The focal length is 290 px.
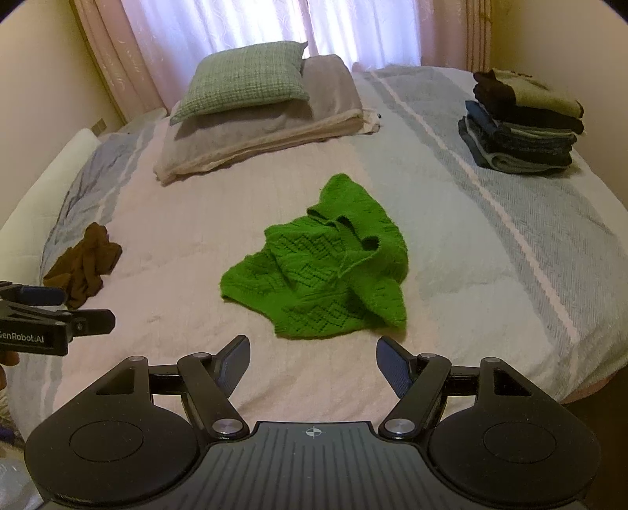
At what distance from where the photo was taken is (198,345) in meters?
0.438

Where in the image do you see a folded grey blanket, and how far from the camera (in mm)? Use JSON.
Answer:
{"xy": [267, 133], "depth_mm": 778}

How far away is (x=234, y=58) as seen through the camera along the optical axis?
0.725m

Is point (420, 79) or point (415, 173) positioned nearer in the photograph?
point (415, 173)

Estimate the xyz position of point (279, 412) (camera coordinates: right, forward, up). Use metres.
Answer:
(-0.048, 0.349, -0.189)

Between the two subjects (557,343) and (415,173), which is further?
(415,173)

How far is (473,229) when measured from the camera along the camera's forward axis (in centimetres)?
47.7

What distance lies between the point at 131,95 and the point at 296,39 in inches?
49.18

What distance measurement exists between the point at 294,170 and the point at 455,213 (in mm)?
387

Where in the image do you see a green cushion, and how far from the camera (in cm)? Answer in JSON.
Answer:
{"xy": [247, 82], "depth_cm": 70.4}

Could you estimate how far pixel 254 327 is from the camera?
440 mm

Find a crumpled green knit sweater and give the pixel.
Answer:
[326, 275]

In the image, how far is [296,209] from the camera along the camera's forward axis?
59.0 cm

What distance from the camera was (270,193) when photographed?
637 millimetres

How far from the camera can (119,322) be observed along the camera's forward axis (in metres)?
0.495

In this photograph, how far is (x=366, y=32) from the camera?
4.747 feet

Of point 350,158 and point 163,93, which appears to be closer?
point 350,158

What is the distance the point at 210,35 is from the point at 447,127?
1.699 m

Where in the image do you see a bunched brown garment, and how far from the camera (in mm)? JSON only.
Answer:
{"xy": [86, 267], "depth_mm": 592}

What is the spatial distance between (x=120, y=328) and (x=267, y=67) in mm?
792

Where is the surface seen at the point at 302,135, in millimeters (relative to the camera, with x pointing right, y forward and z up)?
(-37, 764, 381)
